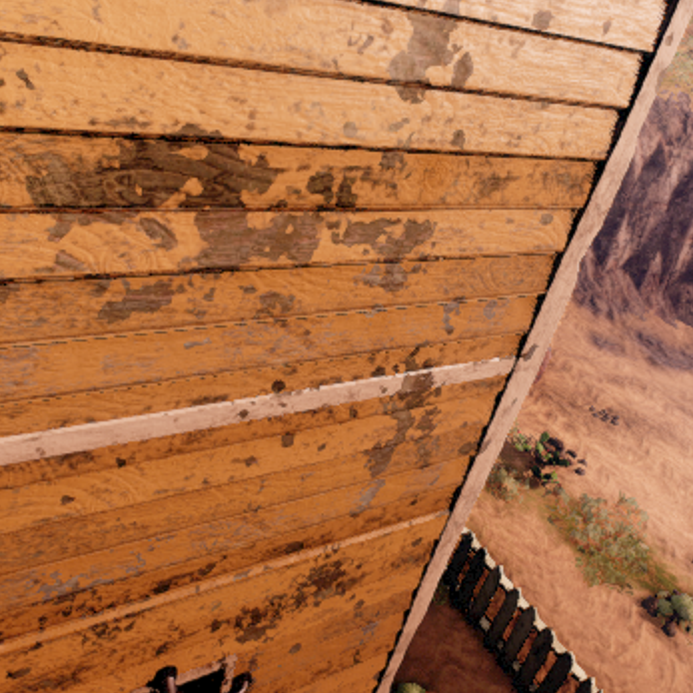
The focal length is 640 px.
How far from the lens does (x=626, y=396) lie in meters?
13.0

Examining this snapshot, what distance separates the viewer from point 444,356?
2855mm

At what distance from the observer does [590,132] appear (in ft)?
8.06

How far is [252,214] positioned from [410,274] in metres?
0.74

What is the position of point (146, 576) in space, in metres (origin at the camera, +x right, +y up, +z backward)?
(-0.83, -0.94, -2.75)

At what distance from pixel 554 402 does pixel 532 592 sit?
4455 millimetres

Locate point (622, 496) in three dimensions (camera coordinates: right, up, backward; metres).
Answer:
(4.26, -2.26, -10.45)

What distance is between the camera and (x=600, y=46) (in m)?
2.23

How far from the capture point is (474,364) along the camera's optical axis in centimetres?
298

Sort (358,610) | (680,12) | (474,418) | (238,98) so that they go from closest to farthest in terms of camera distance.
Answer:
(238,98), (680,12), (474,418), (358,610)

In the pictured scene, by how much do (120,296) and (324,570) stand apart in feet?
6.73

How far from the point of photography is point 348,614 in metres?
3.86

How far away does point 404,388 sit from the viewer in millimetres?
2823

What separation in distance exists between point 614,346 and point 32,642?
45.8 feet

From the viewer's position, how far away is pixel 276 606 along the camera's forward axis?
3390 mm

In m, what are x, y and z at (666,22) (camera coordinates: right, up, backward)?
(1.18, 1.20, -2.28)

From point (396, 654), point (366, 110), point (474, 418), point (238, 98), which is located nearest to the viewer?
point (238, 98)

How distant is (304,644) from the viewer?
12.4ft

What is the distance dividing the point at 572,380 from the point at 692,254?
602cm

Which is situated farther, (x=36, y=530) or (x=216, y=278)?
(x=36, y=530)

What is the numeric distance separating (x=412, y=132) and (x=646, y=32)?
1025mm

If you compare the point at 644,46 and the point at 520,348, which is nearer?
the point at 644,46

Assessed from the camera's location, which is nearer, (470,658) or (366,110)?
(366,110)
